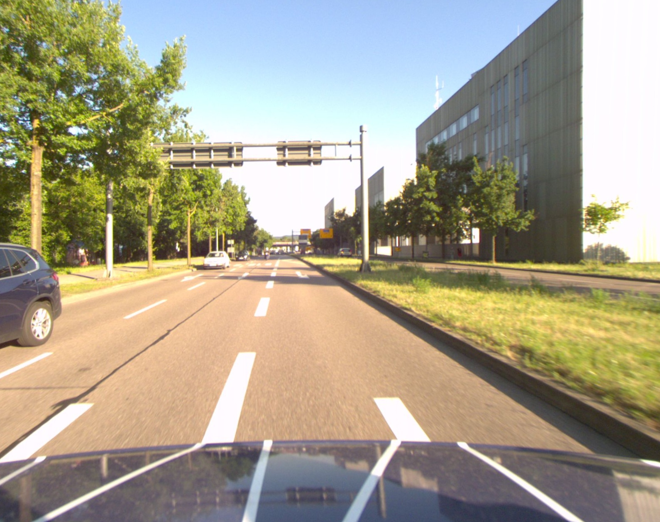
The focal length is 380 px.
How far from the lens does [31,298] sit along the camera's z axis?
5511 mm

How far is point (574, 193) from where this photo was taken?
118 ft

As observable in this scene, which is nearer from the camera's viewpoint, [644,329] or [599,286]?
[644,329]

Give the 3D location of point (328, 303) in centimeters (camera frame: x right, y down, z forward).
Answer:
(-20, 125, 1138)

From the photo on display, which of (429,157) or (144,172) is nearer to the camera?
(144,172)

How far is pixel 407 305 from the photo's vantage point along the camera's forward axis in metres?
9.60

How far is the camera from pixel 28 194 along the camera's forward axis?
496 inches

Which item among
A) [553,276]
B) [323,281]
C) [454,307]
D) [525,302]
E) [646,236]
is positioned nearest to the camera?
[454,307]

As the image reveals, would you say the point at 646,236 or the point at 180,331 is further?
the point at 646,236

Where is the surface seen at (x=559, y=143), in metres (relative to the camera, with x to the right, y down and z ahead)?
(19.70, -10.50, 37.45)

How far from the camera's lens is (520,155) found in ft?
140

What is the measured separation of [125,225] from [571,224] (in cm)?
4358

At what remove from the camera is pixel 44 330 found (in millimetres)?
5821

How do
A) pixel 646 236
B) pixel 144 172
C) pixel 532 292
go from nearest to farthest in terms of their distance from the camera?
pixel 532 292 → pixel 144 172 → pixel 646 236

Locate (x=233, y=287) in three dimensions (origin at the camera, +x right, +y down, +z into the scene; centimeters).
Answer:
(-422, 110, 1549)

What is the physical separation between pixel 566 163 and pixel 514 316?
112 ft

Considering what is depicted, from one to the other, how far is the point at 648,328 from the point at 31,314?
10.4 metres

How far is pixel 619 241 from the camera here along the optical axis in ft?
115

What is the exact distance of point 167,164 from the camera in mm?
15165

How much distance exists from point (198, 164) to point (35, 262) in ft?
40.2

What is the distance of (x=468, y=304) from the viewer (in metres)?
10.1

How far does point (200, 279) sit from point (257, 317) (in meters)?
11.9

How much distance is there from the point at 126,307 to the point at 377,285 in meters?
8.39
